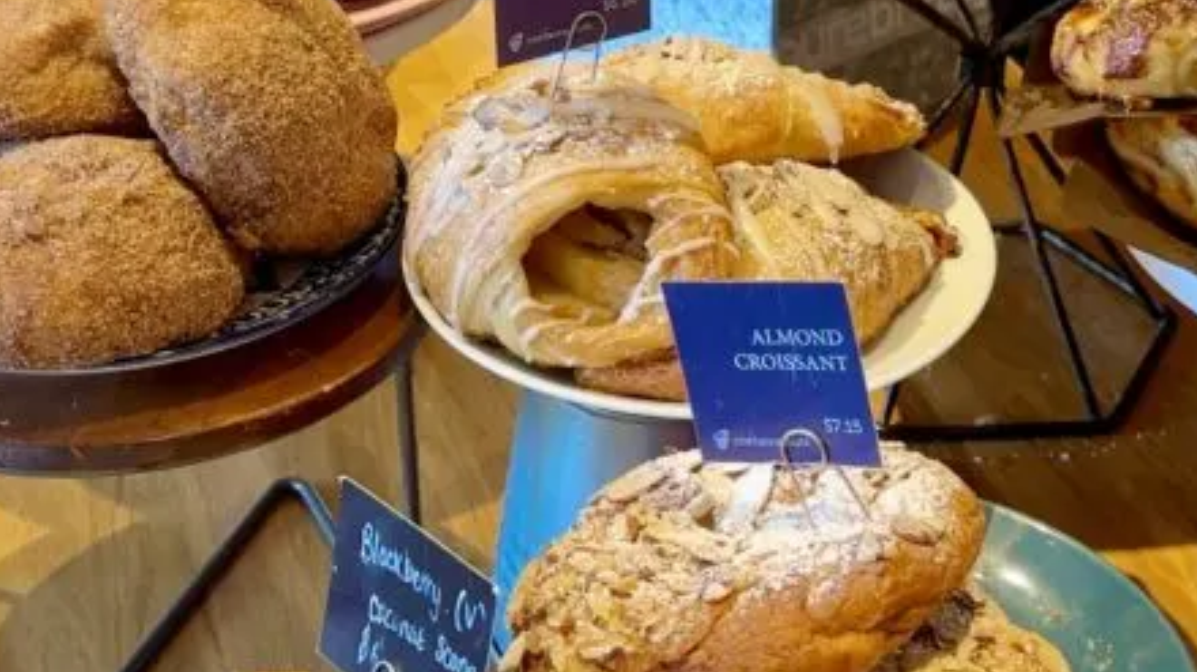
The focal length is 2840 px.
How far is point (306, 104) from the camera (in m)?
0.96
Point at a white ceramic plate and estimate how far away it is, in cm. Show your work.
Location: (888, 352)
Edges: (474, 363), (994, 251)
Apparent span = sqrt((994 - 474)^2 + (363 - 251)^2) = 532 px
Physical span: about 18.7 cm
Depth = focal length * physical span / apparent span = 2840 * 18.7 / 532 = 99.8 cm
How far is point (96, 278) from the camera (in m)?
0.91
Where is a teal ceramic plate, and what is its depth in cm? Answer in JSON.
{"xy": [1035, 602], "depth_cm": 90.4}
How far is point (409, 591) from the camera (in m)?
0.79
